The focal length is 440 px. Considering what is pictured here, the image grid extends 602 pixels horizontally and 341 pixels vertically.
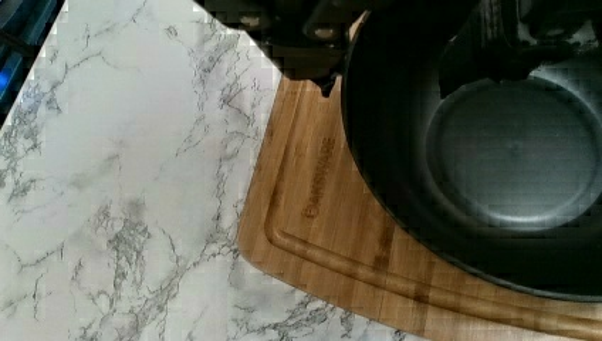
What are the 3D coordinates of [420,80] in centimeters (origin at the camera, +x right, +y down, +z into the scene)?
(6.0, -4.6, 23.4)

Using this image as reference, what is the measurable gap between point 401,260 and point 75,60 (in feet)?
0.968

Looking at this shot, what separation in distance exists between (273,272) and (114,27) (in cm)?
24.8

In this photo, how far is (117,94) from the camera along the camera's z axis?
32.8 centimetres

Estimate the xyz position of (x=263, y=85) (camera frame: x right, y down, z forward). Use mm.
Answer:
(-31, -55, 303)

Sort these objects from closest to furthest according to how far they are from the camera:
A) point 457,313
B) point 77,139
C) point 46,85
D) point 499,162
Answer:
point 457,313 < point 499,162 < point 77,139 < point 46,85

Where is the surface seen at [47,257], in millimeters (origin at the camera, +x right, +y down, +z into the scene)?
(-171, 60, 288)

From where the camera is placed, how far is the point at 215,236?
270 mm

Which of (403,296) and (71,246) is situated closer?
(403,296)

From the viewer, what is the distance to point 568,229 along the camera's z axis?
214 mm

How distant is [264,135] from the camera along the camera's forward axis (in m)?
0.266

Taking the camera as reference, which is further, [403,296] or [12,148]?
[12,148]

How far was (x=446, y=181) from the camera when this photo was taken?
0.234 meters

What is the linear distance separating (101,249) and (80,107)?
11.5cm

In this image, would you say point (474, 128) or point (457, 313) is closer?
point (457, 313)

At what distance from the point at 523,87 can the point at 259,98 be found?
16.3cm

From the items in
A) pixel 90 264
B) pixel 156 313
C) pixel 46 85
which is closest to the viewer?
pixel 156 313

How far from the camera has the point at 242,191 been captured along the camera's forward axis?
0.909 ft

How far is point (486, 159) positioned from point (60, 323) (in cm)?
26.9

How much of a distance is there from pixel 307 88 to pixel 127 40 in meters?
0.168

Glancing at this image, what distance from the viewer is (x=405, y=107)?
0.763ft

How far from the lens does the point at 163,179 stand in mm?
292

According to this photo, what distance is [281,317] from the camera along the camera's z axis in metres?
0.244
